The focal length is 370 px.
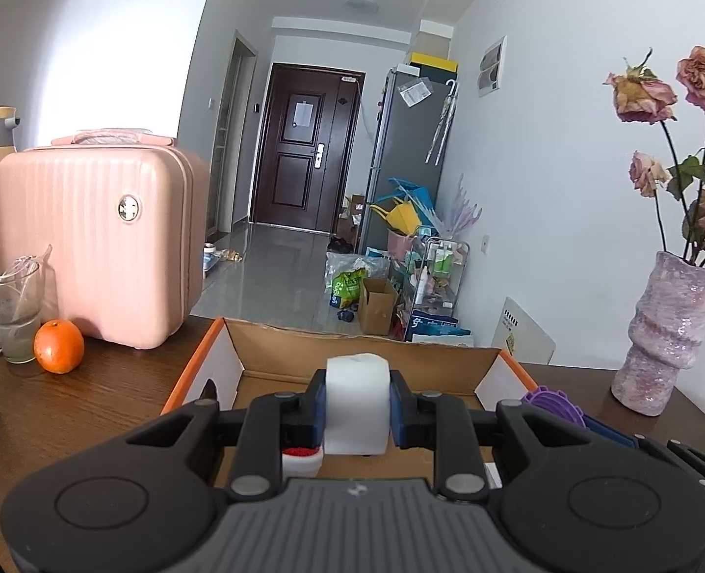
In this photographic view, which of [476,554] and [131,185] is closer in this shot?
[476,554]

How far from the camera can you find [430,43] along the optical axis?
299.8 centimetres

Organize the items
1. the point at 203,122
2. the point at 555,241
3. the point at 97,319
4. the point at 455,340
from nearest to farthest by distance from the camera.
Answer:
the point at 97,319
the point at 555,241
the point at 455,340
the point at 203,122

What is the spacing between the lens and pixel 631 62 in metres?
0.684

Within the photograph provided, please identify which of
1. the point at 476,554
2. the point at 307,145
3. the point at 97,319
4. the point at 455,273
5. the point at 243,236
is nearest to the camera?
the point at 476,554

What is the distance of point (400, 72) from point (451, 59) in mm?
731

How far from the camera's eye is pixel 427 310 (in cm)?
202.3

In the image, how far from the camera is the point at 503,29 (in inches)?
64.55

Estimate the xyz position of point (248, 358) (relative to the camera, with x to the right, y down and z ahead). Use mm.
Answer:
(-115, 80, 391)

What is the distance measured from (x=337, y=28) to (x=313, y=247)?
2650mm

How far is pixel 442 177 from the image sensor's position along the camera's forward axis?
9.041 ft

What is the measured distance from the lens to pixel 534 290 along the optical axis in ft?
4.043

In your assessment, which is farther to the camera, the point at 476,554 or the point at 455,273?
the point at 455,273

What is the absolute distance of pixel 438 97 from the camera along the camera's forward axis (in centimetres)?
258.6

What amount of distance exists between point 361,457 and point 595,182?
1.068m

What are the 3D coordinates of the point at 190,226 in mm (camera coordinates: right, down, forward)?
(-191, -70, 399)

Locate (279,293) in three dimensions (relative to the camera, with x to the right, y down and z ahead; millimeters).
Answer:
(-538, 54, 2673)

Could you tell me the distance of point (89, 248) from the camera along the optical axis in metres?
0.330

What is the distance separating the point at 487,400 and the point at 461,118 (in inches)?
98.55

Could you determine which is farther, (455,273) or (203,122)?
(203,122)

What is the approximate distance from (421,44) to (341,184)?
2010 mm

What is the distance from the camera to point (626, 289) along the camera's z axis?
2.467ft

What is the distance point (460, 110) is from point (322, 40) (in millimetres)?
2504
